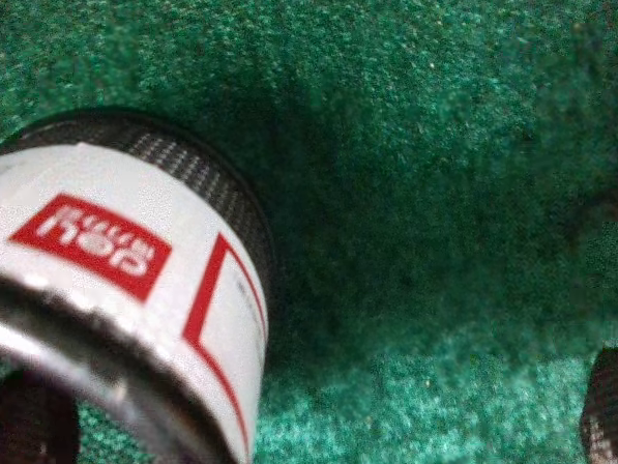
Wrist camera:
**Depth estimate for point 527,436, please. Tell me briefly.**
Close to 19.6 centimeters.

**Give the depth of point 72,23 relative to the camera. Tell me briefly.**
Somewhere near 15.0 centimeters.

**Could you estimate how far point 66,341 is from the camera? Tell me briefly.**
Looks like 7.7 centimeters.

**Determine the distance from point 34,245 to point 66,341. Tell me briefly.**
approx 1.7 centimeters

